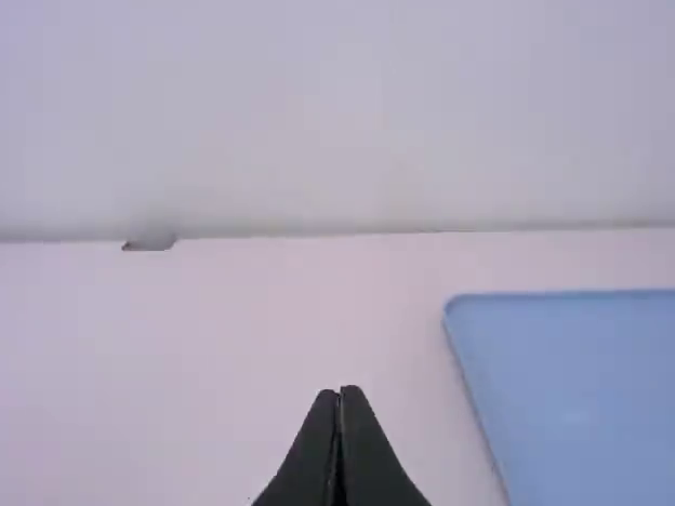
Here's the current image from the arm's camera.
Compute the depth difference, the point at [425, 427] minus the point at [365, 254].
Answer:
Something like -22.1 cm.
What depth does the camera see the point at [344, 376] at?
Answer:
Roughly 36.1 cm from the viewpoint.
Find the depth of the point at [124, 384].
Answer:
The depth is 35.5 cm.
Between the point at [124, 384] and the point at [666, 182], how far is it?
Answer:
I'd say 70.1 cm.
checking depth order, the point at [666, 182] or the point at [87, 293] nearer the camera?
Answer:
The point at [87, 293], it seems.
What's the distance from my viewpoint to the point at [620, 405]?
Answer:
Maybe 32.2 cm.
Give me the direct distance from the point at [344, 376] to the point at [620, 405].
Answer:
The distance is about 21.6 cm.
